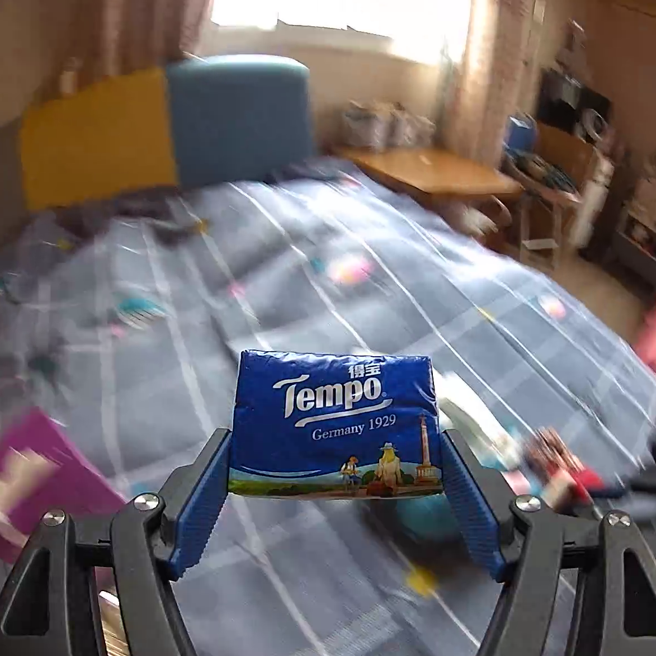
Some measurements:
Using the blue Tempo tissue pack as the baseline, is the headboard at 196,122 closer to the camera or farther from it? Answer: Farther.
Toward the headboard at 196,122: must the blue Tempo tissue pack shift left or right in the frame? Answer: Left.
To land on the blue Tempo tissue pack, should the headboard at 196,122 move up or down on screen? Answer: Down.
